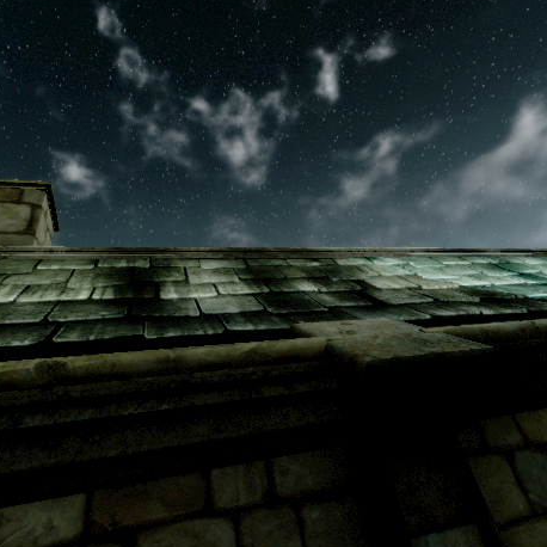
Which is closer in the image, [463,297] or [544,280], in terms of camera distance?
[463,297]

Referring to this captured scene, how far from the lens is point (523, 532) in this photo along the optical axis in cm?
185

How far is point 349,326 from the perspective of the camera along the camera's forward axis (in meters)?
2.21

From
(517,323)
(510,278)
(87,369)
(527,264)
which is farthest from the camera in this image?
(527,264)

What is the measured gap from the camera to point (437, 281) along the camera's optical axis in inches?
146

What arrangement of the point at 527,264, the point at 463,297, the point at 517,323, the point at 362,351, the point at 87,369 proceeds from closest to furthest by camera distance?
the point at 87,369, the point at 362,351, the point at 517,323, the point at 463,297, the point at 527,264

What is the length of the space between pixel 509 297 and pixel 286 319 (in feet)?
6.99

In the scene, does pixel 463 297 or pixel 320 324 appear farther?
pixel 463 297

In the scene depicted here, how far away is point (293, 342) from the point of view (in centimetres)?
181

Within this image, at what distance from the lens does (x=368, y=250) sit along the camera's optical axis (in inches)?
180

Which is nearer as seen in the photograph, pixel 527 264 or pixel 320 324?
pixel 320 324

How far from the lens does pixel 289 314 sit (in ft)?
8.36

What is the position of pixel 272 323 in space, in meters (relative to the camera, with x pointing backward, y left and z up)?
(-2.32, 0.00, -0.29)

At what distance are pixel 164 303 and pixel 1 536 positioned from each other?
1408mm

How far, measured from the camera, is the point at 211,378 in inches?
64.3

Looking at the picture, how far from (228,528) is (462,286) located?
2947mm

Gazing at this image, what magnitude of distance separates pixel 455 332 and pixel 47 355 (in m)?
2.06

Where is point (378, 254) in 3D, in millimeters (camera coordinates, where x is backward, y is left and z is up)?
(-4318, -1197, 224)

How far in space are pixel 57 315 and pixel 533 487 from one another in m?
2.68

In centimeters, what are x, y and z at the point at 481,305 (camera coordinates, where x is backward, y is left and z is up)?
(-296, -162, -23)

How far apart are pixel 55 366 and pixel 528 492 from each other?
225 cm

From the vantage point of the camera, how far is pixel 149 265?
3.38 meters

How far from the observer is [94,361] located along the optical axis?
5.09 ft
